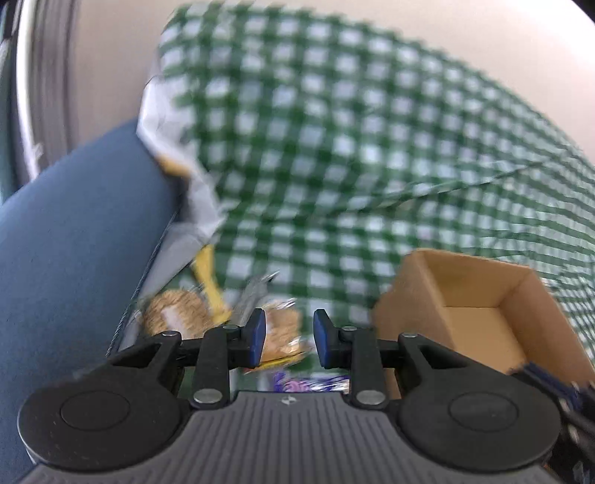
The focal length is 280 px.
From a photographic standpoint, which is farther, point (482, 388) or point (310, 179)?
point (310, 179)

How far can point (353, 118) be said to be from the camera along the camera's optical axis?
0.475 m

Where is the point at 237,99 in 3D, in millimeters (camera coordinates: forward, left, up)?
(422, 91, 257)

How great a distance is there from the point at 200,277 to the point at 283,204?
0.241 metres

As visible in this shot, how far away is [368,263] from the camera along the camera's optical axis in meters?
0.488

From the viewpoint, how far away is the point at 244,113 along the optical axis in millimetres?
436

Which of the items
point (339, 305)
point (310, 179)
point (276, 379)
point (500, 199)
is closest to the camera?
point (276, 379)

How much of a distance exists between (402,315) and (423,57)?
0.522 metres

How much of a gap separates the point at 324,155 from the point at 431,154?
245mm

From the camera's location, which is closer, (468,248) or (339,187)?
(339,187)

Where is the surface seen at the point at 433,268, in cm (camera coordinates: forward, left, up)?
(33.8, -19.3, -2.7)

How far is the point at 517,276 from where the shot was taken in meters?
0.361

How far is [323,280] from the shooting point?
1.397ft

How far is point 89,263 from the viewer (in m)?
0.207

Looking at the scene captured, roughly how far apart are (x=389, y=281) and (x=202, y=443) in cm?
45.6

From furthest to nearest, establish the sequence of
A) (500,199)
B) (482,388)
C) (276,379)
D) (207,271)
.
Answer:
(500,199), (207,271), (276,379), (482,388)

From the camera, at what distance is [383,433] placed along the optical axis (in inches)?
1.89

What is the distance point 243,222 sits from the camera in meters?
0.501

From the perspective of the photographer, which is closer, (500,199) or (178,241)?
(178,241)

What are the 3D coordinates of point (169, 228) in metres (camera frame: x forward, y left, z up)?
(0.408, 0.191, 0.033)

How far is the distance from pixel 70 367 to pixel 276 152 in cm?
44.6

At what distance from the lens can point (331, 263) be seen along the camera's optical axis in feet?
1.538

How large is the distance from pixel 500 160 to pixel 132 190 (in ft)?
2.489
